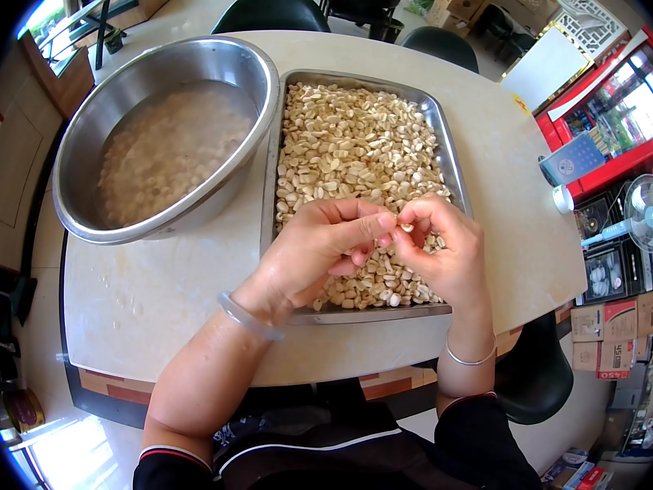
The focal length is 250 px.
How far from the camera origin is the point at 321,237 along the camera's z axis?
0.191 m

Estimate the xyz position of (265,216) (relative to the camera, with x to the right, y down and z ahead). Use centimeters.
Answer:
(-6.8, -3.1, 27.1)

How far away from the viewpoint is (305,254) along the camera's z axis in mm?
187

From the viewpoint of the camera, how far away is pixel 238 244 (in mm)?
294

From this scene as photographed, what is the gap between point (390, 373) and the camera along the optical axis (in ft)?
3.136

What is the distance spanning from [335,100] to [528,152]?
1.788 feet

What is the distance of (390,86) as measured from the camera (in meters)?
0.388

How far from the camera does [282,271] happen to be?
188 mm

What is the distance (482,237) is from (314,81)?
0.369m

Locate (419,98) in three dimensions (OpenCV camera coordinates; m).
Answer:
(0.171, -0.274, 0.386)

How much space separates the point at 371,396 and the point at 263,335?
3.181ft

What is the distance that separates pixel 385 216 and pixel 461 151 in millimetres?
334

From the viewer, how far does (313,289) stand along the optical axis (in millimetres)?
213

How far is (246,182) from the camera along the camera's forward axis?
294mm

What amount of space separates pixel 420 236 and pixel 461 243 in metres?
0.055

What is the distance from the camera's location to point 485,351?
0.239 metres

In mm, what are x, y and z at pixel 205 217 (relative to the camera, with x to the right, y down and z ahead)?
(-148, -34, 281)

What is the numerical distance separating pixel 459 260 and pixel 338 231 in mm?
103
